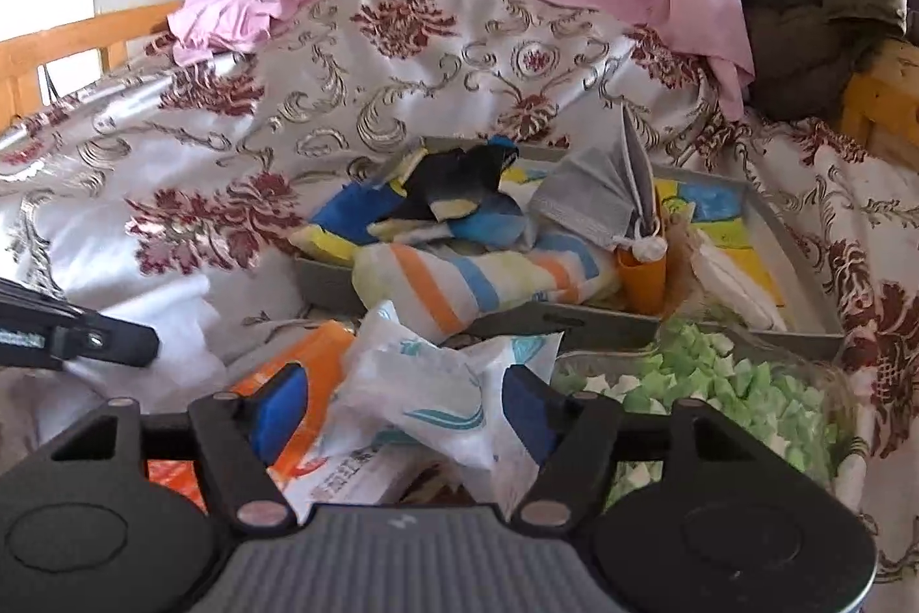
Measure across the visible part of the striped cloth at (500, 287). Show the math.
Actual span ≈ 14.4 cm
Endpoints: (359, 296), (616, 280)
Apparent span = √((616 − 359)² + (296 − 280)²) = 257 px
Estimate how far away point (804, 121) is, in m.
0.468
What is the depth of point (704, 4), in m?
0.537
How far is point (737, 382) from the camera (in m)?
0.174
